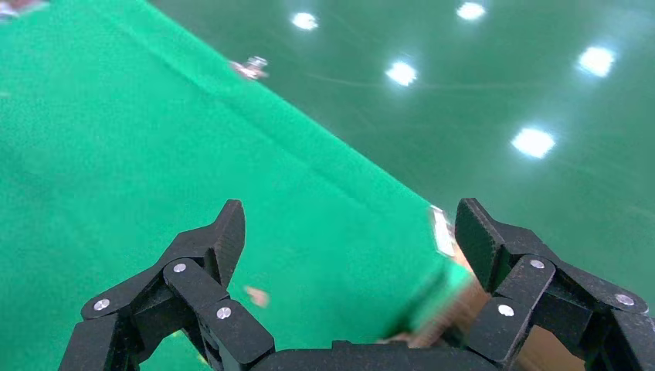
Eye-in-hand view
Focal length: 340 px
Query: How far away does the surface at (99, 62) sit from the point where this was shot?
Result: 70 centimetres
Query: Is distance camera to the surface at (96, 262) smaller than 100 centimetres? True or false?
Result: true
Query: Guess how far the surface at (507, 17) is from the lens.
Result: 69 centimetres
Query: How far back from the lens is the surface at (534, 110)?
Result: 58 centimetres
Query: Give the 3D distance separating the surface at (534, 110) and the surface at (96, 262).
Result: 74 centimetres
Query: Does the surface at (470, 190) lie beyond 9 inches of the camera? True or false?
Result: true
